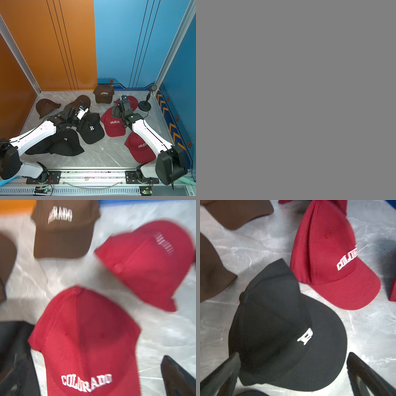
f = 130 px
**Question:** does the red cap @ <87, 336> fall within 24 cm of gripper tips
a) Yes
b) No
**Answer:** a) Yes

